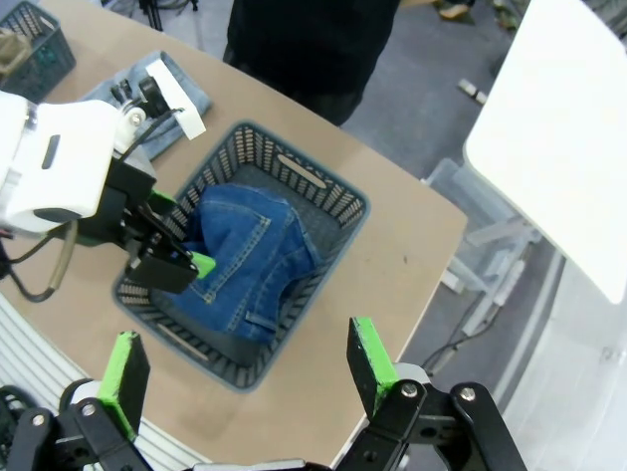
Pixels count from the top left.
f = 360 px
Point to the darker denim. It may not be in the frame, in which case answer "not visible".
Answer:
x=251, y=264
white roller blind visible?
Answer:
no
